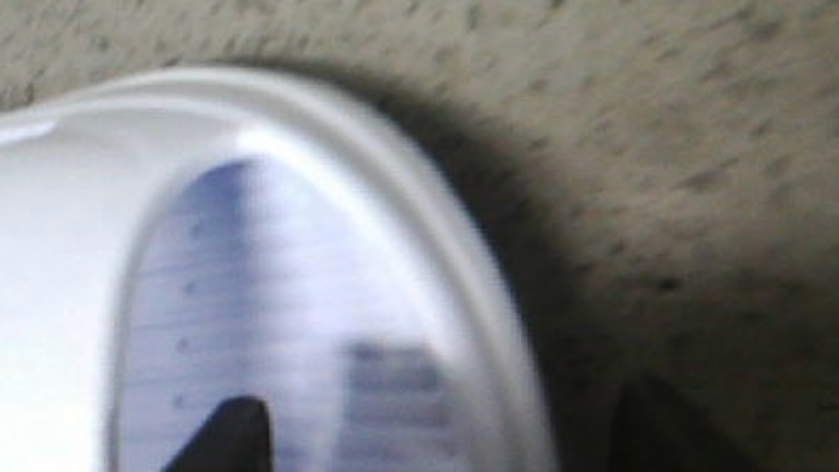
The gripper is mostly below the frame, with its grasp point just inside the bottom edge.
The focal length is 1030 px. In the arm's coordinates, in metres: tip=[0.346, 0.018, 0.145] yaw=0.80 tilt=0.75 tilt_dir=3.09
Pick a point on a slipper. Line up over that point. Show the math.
Slipper: at (183, 371)
Going straight down, the gripper lands at: (450, 462)
Gap right in the image ≈ -0.042 m
Gap up in the image ≈ 0.011 m
Image right, in the arm's axes = (cos(yaw), sin(yaw)) = (cos(0.80), sin(0.80)) = (0.697, 0.717)
Image up, in the arm's axes = (-sin(yaw), cos(yaw)) = (-0.717, 0.697)
Move = gap right × image right + gap up × image up = -0.042 × (0.697, 0.717) + 0.011 × (-0.717, 0.697) = (-0.037, -0.022) m
New position = tip + move = (0.346, 0.018) + (-0.037, -0.022) = (0.309, -0.004) m
Distance to move = √((-0.037)² + (-0.022)²) = 0.043 m
Lined up already (within 0.02 m)? 0.043 ≥ 0.02, so no
